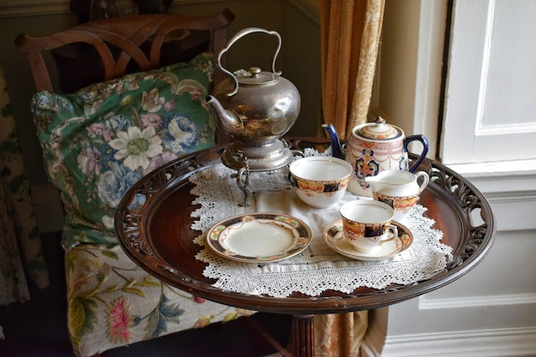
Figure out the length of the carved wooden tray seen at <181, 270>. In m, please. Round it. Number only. 0.6
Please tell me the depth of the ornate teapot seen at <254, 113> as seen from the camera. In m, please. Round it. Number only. 1.6
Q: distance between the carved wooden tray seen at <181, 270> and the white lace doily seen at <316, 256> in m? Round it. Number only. 0.2
